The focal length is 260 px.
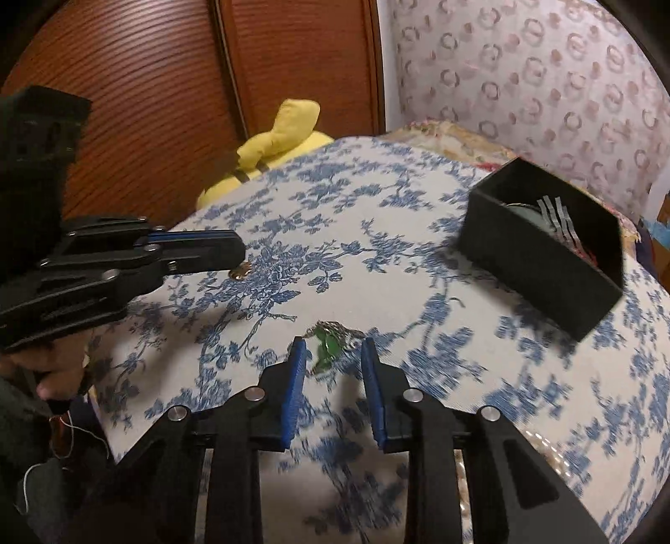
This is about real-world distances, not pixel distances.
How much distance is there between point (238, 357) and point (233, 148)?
0.786 meters

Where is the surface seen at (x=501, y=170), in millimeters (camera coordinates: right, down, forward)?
(139, -93, 166)

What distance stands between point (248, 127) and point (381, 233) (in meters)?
0.710

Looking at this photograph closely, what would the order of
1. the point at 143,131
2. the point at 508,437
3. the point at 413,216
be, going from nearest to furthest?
the point at 508,437, the point at 413,216, the point at 143,131

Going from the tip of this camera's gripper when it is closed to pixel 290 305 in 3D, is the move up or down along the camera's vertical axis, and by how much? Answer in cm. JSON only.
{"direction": "up", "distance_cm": 2.1}

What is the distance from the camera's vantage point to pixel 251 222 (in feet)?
0.793

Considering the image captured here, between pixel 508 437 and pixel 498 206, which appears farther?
pixel 498 206

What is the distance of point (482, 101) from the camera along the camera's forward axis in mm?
1291

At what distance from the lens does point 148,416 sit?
12.0cm

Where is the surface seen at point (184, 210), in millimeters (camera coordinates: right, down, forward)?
(-467, -226, 687)

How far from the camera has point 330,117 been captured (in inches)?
35.24

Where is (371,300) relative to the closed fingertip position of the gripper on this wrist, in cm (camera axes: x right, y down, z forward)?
(2.3, -2.5, 3.7)

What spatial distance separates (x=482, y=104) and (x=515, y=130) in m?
0.307

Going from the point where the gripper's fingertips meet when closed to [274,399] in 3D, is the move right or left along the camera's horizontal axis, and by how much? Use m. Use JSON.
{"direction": "left", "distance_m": 0.021}

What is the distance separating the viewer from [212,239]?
11.6 centimetres

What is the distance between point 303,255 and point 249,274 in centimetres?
4.5

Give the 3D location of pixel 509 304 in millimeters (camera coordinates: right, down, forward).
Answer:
(123, 15, 149)

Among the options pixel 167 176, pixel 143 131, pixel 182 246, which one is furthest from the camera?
pixel 167 176

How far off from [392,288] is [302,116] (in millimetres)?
521

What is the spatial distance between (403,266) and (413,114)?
86.97 inches

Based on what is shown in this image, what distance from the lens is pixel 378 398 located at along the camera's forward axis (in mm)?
77

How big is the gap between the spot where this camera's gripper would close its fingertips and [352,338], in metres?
0.023

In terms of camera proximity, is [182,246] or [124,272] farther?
[182,246]

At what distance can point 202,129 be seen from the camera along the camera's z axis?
1.955 feet

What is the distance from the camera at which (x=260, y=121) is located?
0.689 metres

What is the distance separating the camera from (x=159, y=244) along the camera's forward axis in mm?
101

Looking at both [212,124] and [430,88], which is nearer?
[212,124]
